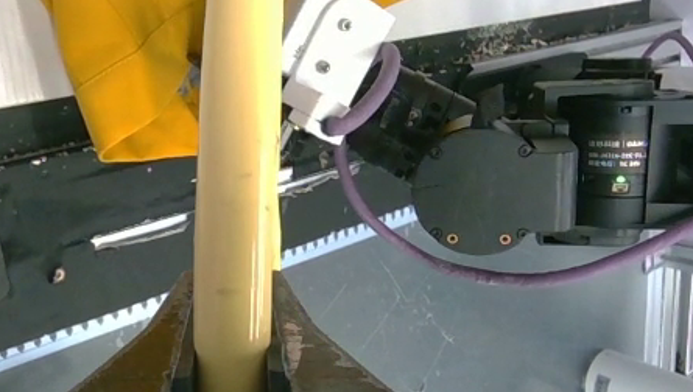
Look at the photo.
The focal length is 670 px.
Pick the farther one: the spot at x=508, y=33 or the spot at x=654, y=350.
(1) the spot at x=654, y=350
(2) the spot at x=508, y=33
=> 1
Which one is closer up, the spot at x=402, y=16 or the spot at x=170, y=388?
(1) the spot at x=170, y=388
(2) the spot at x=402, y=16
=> 1
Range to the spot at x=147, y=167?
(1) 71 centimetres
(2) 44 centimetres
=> 2
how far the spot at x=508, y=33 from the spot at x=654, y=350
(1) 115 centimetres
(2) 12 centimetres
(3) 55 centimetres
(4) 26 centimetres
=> 3
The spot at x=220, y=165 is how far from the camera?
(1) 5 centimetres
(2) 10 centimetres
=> 2
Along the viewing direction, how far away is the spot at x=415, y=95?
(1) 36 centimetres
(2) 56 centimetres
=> 1
